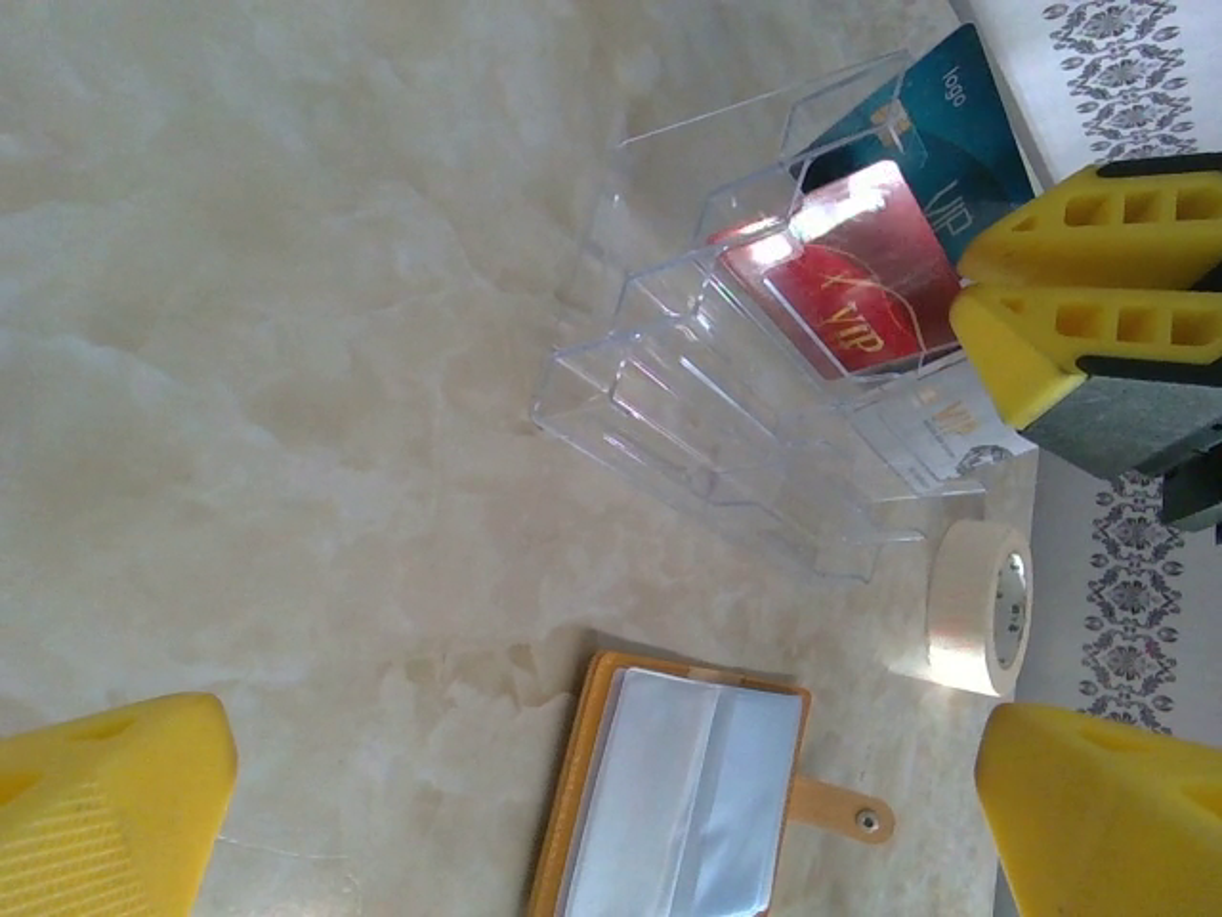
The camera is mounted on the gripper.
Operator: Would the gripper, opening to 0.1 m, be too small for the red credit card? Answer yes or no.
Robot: no
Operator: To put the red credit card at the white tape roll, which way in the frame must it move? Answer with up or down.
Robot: down
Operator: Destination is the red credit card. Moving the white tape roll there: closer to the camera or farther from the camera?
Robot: closer
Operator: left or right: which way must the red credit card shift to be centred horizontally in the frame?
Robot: left
